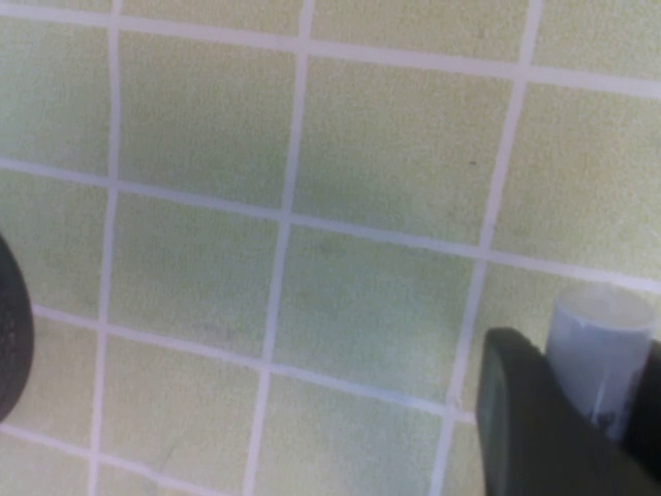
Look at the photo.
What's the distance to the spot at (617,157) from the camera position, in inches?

5.3in from the camera.

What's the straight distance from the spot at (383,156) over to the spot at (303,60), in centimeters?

~2.9cm

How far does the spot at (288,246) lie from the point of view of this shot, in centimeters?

15.7cm, roughly.

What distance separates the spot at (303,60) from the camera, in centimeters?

Close to 14.7cm.

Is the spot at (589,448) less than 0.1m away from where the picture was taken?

Yes

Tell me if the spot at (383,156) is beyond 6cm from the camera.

Yes

